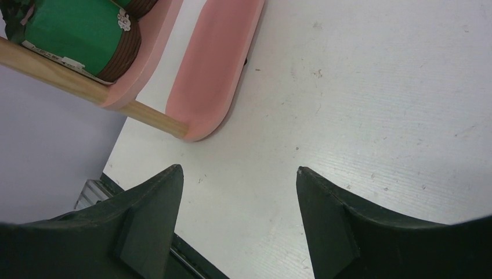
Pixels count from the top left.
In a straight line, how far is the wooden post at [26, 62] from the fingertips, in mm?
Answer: 314
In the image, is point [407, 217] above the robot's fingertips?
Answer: no
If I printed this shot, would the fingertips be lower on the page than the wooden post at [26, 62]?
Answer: yes
